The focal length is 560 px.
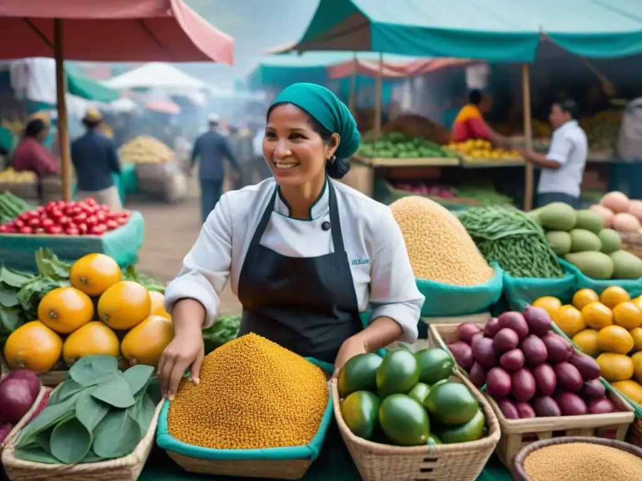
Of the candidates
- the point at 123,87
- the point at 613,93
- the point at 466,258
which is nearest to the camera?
the point at 466,258

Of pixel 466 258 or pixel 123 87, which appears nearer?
pixel 466 258

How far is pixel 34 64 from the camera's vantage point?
8.57 metres

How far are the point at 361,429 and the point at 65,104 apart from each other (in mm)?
3851

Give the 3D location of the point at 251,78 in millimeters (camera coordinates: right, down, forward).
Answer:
(-1934, -4484, 15359)

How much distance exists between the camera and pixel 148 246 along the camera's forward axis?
754cm

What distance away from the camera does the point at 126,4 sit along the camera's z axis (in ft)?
10.4

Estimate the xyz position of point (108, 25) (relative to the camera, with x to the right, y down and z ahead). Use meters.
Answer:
(-1.70, -1.71, 4.43)

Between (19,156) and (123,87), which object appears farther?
(123,87)

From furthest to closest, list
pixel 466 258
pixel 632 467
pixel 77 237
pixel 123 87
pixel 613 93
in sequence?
pixel 123 87 → pixel 613 93 → pixel 77 237 → pixel 466 258 → pixel 632 467

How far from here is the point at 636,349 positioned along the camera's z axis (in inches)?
82.0

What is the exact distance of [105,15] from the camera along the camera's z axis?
3.11m

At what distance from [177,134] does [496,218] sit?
19.3m

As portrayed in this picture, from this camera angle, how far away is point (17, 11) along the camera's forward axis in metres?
2.99

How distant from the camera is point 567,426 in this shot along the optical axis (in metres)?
1.52

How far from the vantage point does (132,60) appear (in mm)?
4957

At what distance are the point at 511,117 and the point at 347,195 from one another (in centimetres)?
810

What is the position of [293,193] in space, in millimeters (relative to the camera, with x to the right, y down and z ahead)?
(-85, -147, 1726)

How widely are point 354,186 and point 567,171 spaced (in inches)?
81.9

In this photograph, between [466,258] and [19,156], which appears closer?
[466,258]

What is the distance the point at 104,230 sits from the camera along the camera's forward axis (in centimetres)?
399

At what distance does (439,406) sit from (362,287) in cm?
60

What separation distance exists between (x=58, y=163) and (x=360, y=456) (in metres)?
7.92
